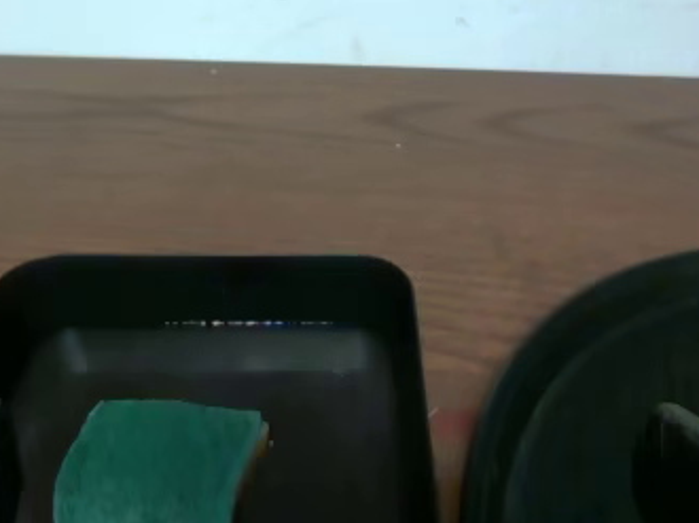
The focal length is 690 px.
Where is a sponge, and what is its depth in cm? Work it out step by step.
Position in the image: (157, 462)
Endpoints: (56, 488), (238, 488)
Span in pixels = 238 - 56 = 182 px
Real span ≈ 6.4 cm
Depth = focal length * real span / span in pixels = 690 * 6.4 / 182 = 24.3 cm
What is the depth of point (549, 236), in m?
0.401
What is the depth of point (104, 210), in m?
0.436
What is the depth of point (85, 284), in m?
0.329
